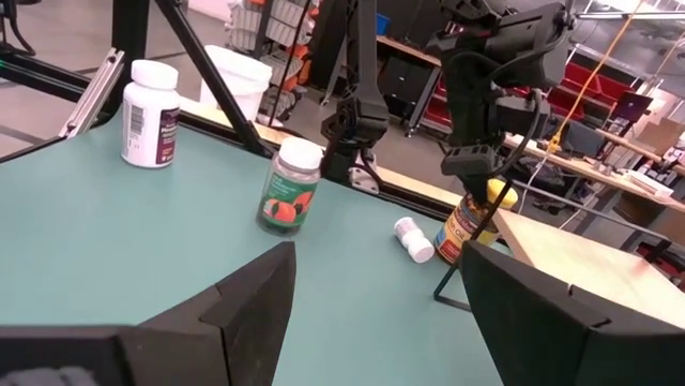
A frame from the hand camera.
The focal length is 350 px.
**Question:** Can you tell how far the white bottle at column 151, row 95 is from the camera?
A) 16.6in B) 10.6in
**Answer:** A

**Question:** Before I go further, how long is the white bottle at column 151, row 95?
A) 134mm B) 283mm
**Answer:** A

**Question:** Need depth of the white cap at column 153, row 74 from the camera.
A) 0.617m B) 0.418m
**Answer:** B

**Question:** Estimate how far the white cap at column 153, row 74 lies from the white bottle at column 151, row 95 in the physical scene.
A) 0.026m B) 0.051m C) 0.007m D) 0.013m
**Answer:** A

